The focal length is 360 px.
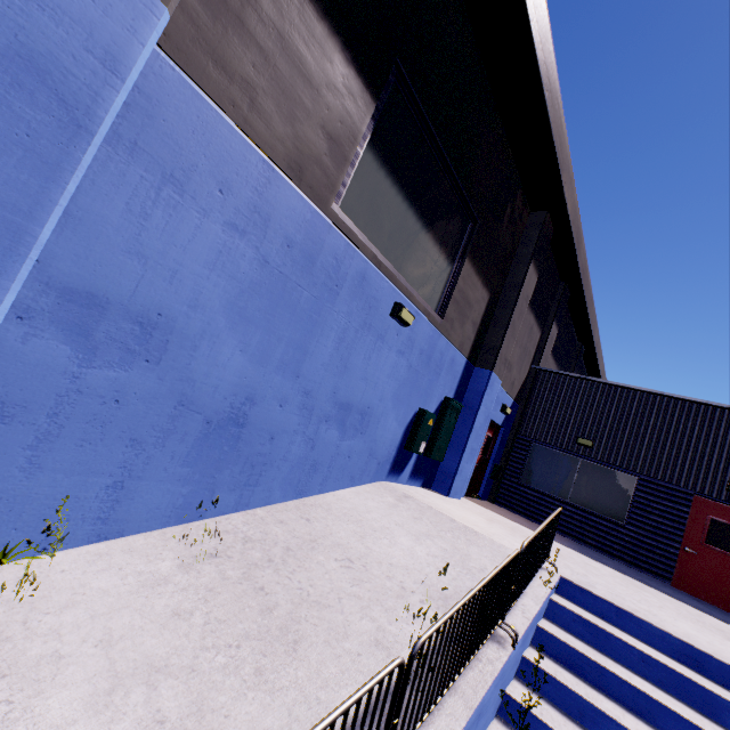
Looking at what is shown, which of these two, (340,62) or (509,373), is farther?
(509,373)

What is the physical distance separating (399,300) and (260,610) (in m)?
5.21

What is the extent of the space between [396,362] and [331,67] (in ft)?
15.3

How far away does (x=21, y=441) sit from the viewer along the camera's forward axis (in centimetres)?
320

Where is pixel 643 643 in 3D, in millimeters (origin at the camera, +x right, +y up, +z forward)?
(3632, -3632, 4754)

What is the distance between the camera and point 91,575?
3393 millimetres

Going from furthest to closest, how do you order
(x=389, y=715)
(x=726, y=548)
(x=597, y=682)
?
(x=726, y=548) → (x=597, y=682) → (x=389, y=715)

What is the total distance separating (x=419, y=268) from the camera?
737 cm

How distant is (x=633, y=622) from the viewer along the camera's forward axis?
496 centimetres

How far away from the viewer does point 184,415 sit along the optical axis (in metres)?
4.25

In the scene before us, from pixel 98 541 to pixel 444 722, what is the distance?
367 cm

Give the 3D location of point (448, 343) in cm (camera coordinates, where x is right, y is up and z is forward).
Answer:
(200, 50, 872)

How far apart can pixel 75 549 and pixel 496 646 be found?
4386 mm

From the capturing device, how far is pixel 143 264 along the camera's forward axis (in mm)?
3611

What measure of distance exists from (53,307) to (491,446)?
11613 mm

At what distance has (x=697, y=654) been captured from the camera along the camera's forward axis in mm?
4547

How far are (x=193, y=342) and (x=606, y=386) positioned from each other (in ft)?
41.2

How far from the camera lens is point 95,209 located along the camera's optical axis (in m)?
3.24

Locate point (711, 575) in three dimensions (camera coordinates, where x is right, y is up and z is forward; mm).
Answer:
(8825, -5365, 9305)

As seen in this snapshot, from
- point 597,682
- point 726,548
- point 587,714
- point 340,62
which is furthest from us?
point 726,548

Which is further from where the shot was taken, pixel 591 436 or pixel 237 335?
pixel 591 436

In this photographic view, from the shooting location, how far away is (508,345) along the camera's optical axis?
10.3 m

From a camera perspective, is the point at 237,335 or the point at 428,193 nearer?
the point at 237,335
